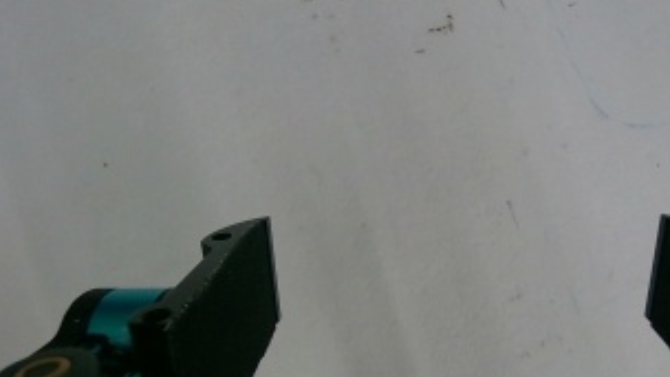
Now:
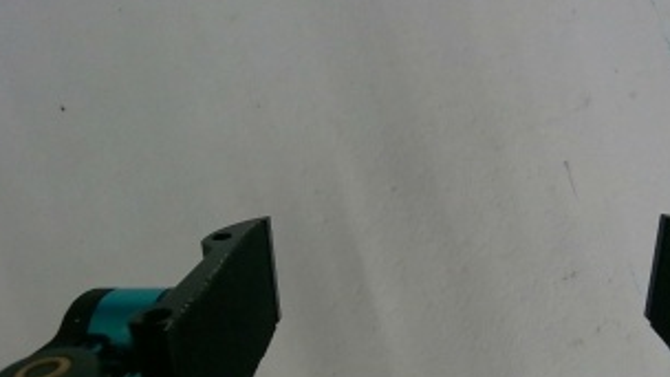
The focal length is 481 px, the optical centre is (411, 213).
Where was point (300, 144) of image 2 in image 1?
[288, 190]
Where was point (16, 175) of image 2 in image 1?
[67, 216]
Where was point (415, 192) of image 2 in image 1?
[381, 228]
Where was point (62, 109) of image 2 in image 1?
[104, 165]
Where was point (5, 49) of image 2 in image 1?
[65, 121]
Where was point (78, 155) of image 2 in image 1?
[114, 200]
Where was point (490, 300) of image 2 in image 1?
[446, 318]
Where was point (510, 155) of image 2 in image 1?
[460, 196]
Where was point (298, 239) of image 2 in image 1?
[285, 266]
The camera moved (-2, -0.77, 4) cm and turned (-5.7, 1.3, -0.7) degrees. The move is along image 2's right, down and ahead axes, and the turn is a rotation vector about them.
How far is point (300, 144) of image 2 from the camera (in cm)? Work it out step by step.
Same point in image 1: (288, 190)
Lens distortion: small
Corrected for the turn = (288, 190) rotated by (5.7, -1.3, 0.7) degrees = (276, 140)
Parallax in x = 276 - 300 = -24 px
Pixels from centre = 276 - 411 = -135 px
Depth = (focal length * move right - pixels from centre * move ahead) / parallax = (481 * (-2) - (-135) * 4) / (-24) = (-962 - (-540)) / (-24) = -422 / (-24) = 17.6 cm
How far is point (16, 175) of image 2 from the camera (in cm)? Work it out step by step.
Same point in image 1: (67, 216)
Lens distortion: small
Corrected for the turn = (67, 216) rotated by (5.7, -1.3, 0.7) degrees = (49, 163)
Parallax in x = 49 - 16 = 33 px
Pixels from centre = 49 - 411 = -362 px
Depth = (focal length * move right - pixels from centre * move ahead) / parallax = (481 * (-2) - (-362) * 4) / 33 = (-962 - (-1448)) / 33 = 486 / 33 = 14.7 cm
